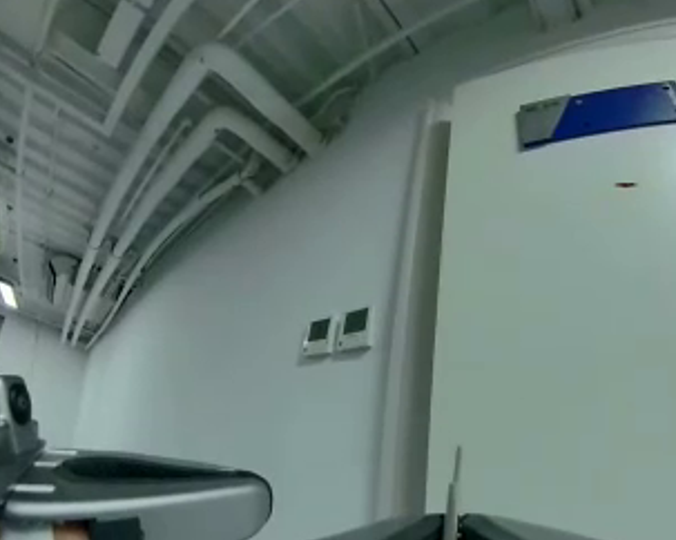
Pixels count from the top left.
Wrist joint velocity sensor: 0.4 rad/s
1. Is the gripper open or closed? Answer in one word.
Closed
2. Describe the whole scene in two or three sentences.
The camera looks up at a pale wall in an indoor room with exposed white pipes and beams along the ceiling. Two small white panels with dark screens are mounted side by side on the wall, and a large white surface with a blue and grey plate stands on the right. Parts of grey and black equipment show along the bottom of the view.
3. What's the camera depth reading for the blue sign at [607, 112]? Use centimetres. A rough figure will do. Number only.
41
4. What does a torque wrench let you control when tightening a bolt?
The amount of turning force applied
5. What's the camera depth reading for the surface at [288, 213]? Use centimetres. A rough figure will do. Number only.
113
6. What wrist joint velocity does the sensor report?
The wrist joint velocity is 0.4 rad/s.
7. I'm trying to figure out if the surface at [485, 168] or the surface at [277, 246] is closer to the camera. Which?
surface at [485, 168]
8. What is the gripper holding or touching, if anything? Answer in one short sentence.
A thin, pale, upright object appears to be held between the dark tips at the bottom edge.
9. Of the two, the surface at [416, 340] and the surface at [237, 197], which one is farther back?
surface at [237, 197]
